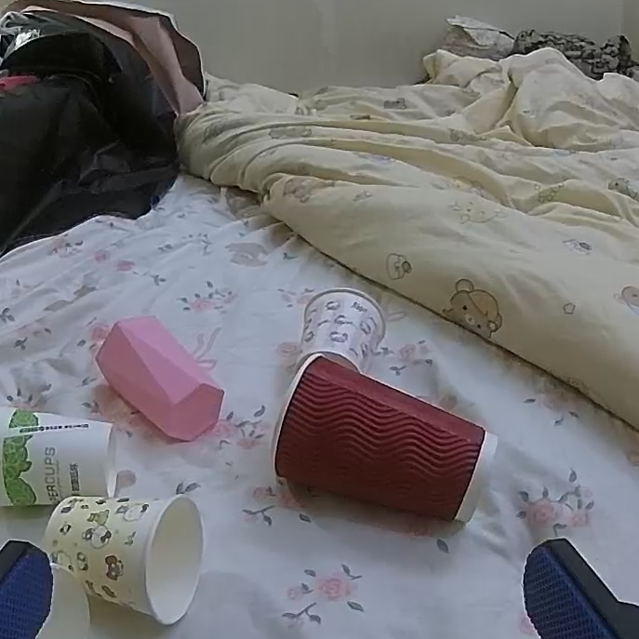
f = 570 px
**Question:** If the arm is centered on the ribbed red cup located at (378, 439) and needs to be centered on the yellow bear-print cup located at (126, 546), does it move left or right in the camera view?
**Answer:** Left

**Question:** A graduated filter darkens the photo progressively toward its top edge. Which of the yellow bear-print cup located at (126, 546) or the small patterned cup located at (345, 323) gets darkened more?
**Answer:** The small patterned cup

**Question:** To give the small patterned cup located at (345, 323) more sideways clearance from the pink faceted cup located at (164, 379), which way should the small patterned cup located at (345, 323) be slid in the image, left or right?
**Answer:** Right

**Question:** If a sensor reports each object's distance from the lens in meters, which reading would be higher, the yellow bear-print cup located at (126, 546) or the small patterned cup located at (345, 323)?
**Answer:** The small patterned cup

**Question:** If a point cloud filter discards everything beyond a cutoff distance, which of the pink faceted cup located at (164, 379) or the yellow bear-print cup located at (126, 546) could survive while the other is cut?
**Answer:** The yellow bear-print cup

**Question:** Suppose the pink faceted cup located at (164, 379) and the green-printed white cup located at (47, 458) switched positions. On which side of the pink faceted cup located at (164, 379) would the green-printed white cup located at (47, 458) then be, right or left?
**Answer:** Right

